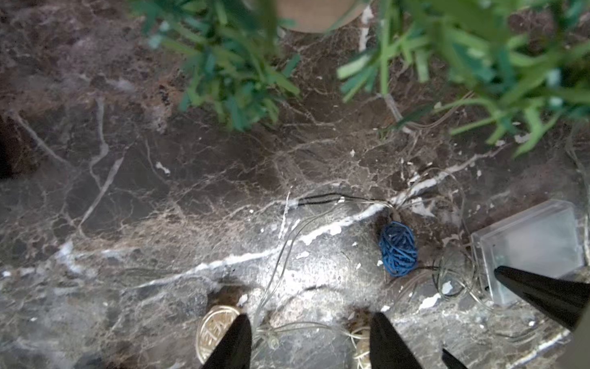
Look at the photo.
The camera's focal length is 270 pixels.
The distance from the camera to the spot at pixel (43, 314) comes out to seventeen centimetres.
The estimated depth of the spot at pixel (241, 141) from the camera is eighteen centimetres.
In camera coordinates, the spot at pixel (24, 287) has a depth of seventeen centimetres.
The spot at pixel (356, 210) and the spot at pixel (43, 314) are twenty centimetres apart.
